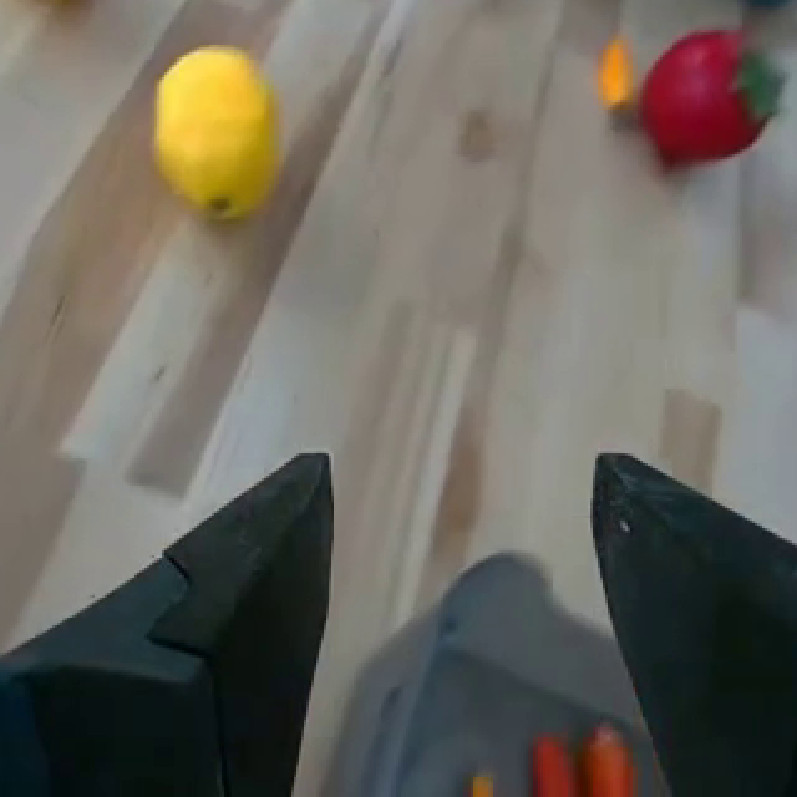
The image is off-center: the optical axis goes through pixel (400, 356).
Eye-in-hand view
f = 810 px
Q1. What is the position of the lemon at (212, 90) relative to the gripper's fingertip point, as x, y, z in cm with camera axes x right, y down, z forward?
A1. (-7.8, -11.5, 18.3)

